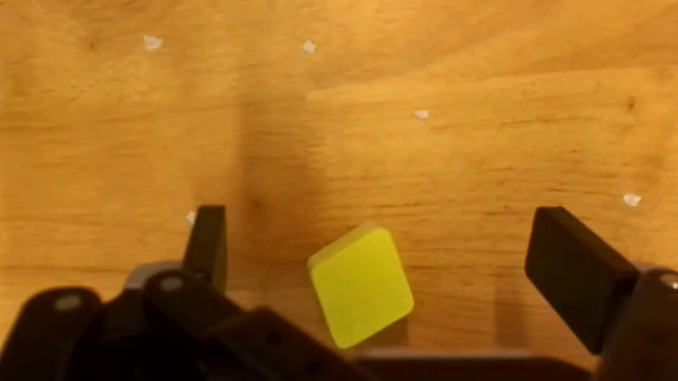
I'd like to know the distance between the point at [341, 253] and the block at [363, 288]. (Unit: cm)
1.4 cm
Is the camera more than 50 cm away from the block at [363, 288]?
no
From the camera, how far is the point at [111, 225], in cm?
21.8 cm
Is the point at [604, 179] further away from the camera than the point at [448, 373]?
yes
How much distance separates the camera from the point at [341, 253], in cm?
19.4 cm
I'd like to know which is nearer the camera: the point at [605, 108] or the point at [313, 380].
the point at [313, 380]
